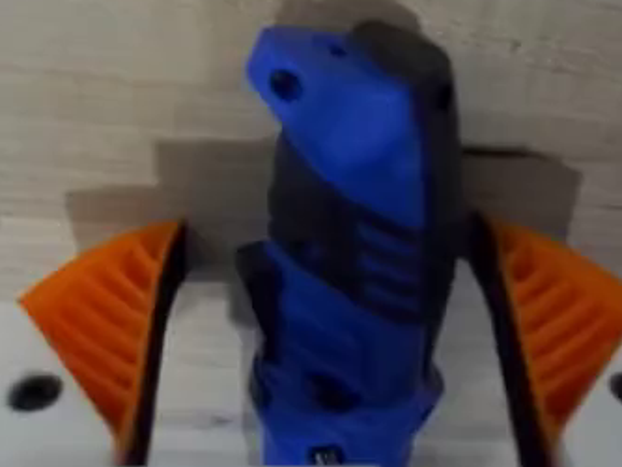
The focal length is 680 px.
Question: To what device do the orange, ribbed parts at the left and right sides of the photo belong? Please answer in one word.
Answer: Gripper

Question: what depth is the spot at (340,238) at
Answer: 16.6 cm.

Question: Estimate depth: the spot at pixel (75,234).
Answer: 18.2 cm.

Question: Identify the one closer to the camera: the spot at pixel (458,385) or the spot at pixel (609,27).
Answer: The spot at pixel (609,27).

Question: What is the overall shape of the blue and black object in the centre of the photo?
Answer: The blue and black object has an elongated shape with an angular upper end.

Question: For this image, determine the depth of the spot at pixel (53,426).
Answer: 11.4 cm.

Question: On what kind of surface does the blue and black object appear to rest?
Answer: It appears to rest on a pale wooden surface.

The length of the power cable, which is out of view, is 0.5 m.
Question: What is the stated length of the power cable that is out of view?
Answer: The stated length of the power cable is 0.5 m.

